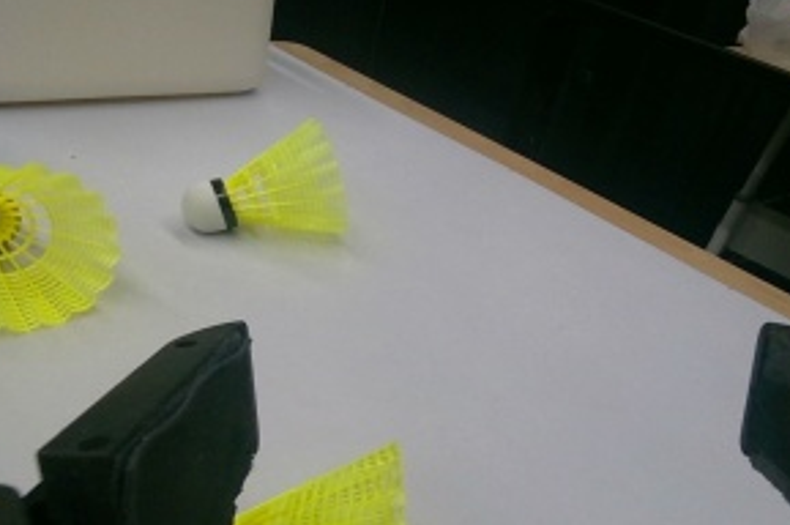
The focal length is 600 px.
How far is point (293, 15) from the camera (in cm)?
160.6
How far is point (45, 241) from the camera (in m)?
0.253
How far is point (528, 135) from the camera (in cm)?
166.6
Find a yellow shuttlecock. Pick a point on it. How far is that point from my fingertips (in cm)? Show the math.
Where the fingertips would meet: at (494, 346), depth ≈ 11.2 cm
Yellow shuttlecock: at (15, 244), depth ≈ 25.2 cm
Ahead = object depth − fingertip depth = 25.2 − 11.2 = 14.0 cm
Right of the fingertips ≈ -19.4 cm
Down from the fingertips ≈ -3.5 cm
Total distance = √(ahead² + right² + down²) = √(14.0² + (-19.4)² + (-3.5)²) = 24.2 cm
